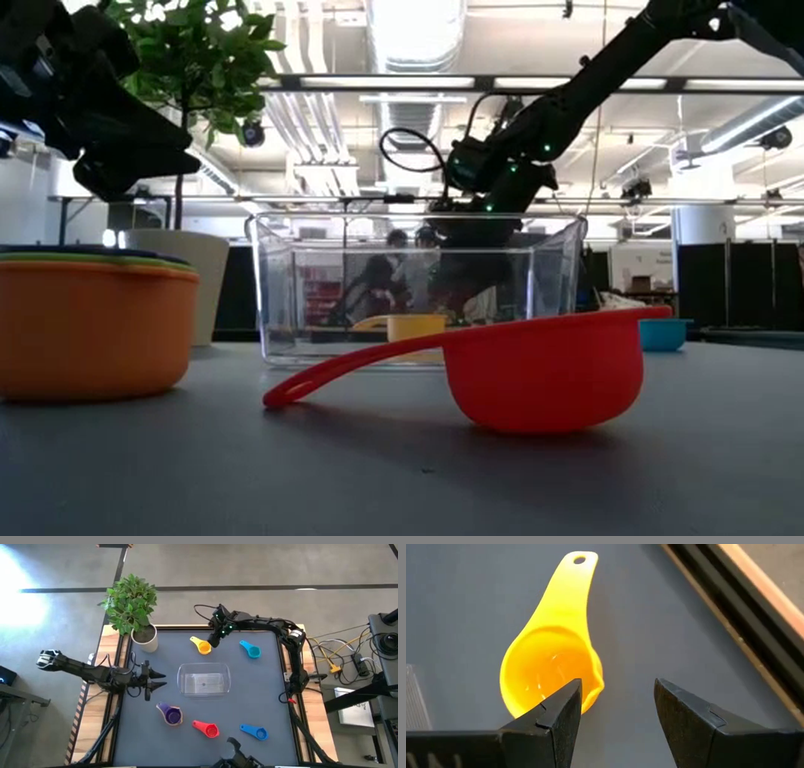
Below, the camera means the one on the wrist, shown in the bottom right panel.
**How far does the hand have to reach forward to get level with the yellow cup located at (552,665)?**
Roughly 4.7 centimetres.

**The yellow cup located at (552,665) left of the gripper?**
Yes

